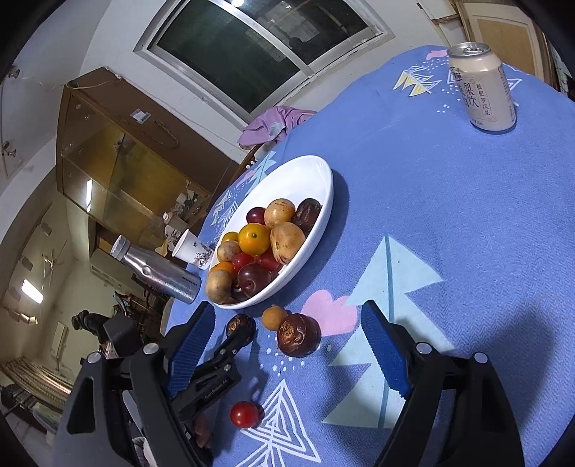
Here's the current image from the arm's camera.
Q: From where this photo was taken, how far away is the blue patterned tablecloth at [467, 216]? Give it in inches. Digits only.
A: 5.4
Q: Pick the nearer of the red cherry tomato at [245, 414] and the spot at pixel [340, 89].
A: red cherry tomato at [245, 414]
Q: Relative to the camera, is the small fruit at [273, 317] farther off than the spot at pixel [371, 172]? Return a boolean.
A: false
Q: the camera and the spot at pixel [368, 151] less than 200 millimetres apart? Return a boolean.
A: false
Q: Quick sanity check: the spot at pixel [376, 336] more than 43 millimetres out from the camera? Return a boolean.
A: true
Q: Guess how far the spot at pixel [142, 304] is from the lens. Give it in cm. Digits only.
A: 316.1
